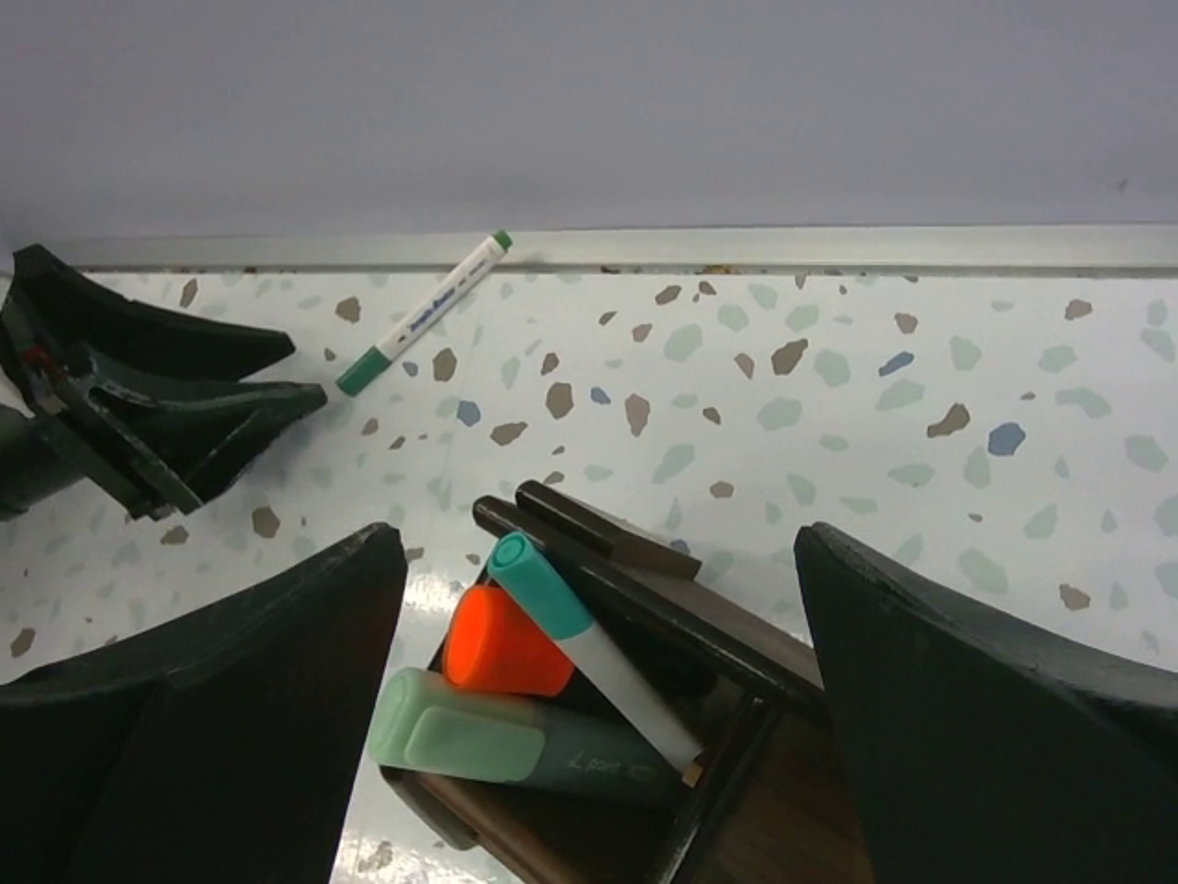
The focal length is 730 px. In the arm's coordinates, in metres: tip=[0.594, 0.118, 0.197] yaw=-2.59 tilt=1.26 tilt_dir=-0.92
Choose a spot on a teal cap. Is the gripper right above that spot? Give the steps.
Teal cap: at (518, 566)
Where the gripper would land: (636, 569)
Gap right in the picture ≈ -0.024 m
Gap up in the picture ≈ -0.002 m
Picture right, in the arm's axes = (cos(yaw), sin(yaw)) = (cos(-2.59), sin(-2.59)) = (-0.852, -0.524)
Picture up, in the arm's axes = (-sin(yaw), cos(yaw)) = (0.524, -0.852)
Move = gap right · picture right + gap up · picture up = -0.024 · (-0.852, -0.524) + (-0.002) · (0.524, -0.852) = (0.019, 0.014) m
Goal = tip + move = (0.594, 0.118) + (0.019, 0.014) = (0.613, 0.132) m
Length of the move = √(0.019² + 0.014²) = 0.024 m
Lined up (within 0.02 m)? 0.024 ≥ 0.02, so no
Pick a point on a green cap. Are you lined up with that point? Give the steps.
Green cap: at (365, 369)
Where the gripper would land: (636, 569)
Gap right in the picture ≈ -0.184 m
Gap up in the picture ≈ 0.145 m
Picture right, in the arm's axes = (cos(yaw), sin(yaw)) = (cos(-2.59), sin(-2.59)) = (-0.852, -0.524)
Picture up, in the arm's axes = (-sin(yaw), cos(yaw)) = (0.524, -0.852)
Move = gap right · picture right + gap up · picture up = -0.184 · (-0.852, -0.524) + 0.145 · (0.524, -0.852) = (0.233, -0.027) m
Goal = tip + move = (0.594, 0.118) + (0.233, -0.027) = (0.827, 0.091) m
Length of the move = √(0.233² + (-0.027)²) = 0.235 m
Lined up (within 0.02 m)? 0.235 ≥ 0.02, so no
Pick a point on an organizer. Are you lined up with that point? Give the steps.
Organizer: at (766, 818)
Where the gripper would land: (636, 569)
Gap right in the picture ≈ 0.026 m
Gap up in the picture ≈ -0.056 m
Picture right, in the arm's axes = (cos(yaw), sin(yaw)) = (cos(-2.59), sin(-2.59)) = (-0.852, -0.524)
Picture up, in the arm's axes = (-sin(yaw), cos(yaw)) = (0.524, -0.852)
Move = gap right · picture right + gap up · picture up = 0.026 · (-0.852, -0.524) + (-0.056) · (0.524, -0.852) = (-0.051, 0.034) m
Goal = tip + move = (0.594, 0.118) + (-0.051, 0.034) = (0.543, 0.152) m
Length of the move = √((-0.051)² + 0.034²) = 0.061 m
Lined up (within 0.02 m)? 0.061 ≥ 0.02, so no
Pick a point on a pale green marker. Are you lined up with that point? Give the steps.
Pale green marker: at (468, 275)
Where the gripper would land: (636, 569)
Gap right in the picture ≈ -0.128 m
Gap up in the picture ≈ 0.196 m
Picture right, in the arm's axes = (cos(yaw), sin(yaw)) = (cos(-2.59), sin(-2.59)) = (-0.852, -0.524)
Picture up, in the arm's axes = (-sin(yaw), cos(yaw)) = (0.524, -0.852)
Move = gap right · picture right + gap up · picture up = -0.128 · (-0.852, -0.524) + 0.196 · (0.524, -0.852) = (0.212, -0.100) m
Goal = tip + move = (0.594, 0.118) + (0.212, -0.100) = (0.806, 0.018) m
Length of the move = √(0.212² + (-0.100)²) = 0.234 m
Lined up (within 0.02 m)? 0.234 ≥ 0.02, so no
